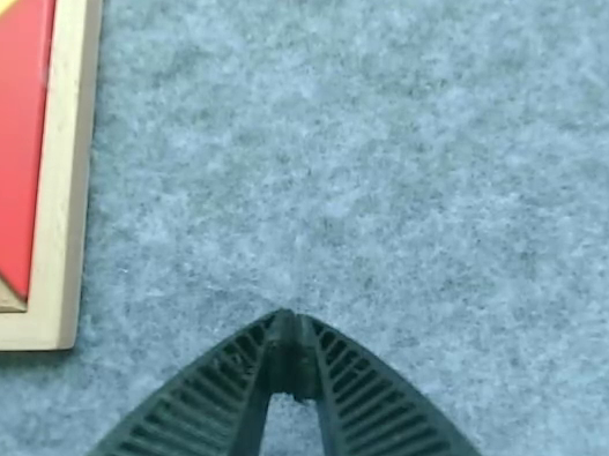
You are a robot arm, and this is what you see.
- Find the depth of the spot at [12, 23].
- approx. 15.5 cm
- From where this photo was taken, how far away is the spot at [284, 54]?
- approx. 15.5 cm
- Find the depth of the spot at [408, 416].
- approx. 9.1 cm
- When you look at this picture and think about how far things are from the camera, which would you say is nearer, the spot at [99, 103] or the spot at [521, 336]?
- the spot at [521, 336]
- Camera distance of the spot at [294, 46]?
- approx. 15.5 cm
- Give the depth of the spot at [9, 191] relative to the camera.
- approx. 14.6 cm
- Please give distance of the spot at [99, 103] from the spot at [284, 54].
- approx. 5.7 cm
